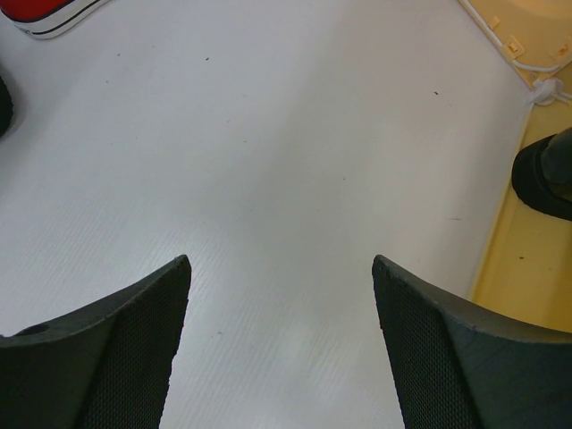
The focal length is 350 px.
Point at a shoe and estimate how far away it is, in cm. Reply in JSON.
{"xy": [542, 164], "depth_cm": 32.3}
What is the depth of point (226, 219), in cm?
35.0
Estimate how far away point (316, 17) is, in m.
0.404
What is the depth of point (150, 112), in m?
0.375
